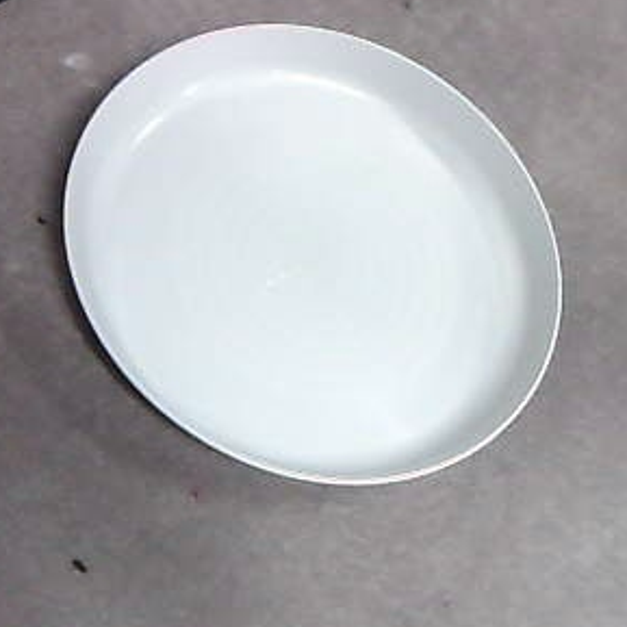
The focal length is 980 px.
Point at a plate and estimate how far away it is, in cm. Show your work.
Location: (313, 257)
Opposite edges: (73, 152), (552, 357)
Apparent span = √((552 − 73)² + (357 − 152)²) = 521 px
Physical span ≈ 18.8 cm
Depth = focal length × physical span / apparent span = 980 × 18.8 / 521 = 35.4 cm
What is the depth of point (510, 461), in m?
0.375
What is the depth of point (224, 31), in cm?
37.3
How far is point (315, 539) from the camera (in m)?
0.339
